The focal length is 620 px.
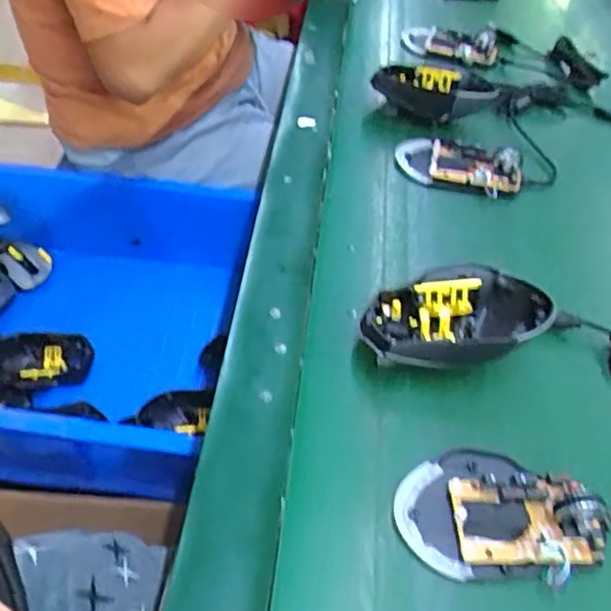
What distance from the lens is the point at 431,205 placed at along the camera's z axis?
0.53 m

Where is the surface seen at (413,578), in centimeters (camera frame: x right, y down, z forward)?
(5.5, 13.9, 31.5)

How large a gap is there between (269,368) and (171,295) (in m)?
0.57

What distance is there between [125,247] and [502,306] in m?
0.64

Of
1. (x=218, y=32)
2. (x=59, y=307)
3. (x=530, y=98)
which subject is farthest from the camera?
(x=59, y=307)

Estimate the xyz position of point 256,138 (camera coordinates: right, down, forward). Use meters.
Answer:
(-0.070, -0.239, 0.889)

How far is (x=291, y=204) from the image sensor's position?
0.52 m

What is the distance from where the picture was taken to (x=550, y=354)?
424 mm

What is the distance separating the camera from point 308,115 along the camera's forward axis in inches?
23.17

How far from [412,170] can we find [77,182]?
50.8cm

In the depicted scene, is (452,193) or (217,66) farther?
(217,66)

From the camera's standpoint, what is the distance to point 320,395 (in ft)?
1.30

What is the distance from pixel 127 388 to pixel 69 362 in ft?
0.72

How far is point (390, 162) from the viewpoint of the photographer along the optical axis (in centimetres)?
55.8

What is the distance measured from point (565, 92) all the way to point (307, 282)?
0.37 meters

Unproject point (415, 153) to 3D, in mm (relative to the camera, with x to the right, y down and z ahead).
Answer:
(100, -138, 564)

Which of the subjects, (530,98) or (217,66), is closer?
(530,98)

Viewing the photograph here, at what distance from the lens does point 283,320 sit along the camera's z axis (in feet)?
1.41

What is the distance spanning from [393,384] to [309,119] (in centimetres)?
29.8

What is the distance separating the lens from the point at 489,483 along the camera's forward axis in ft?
1.12

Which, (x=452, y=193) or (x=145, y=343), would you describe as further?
(x=145, y=343)

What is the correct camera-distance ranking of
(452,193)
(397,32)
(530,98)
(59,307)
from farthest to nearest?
(59,307), (397,32), (530,98), (452,193)

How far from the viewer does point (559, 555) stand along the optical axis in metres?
0.32
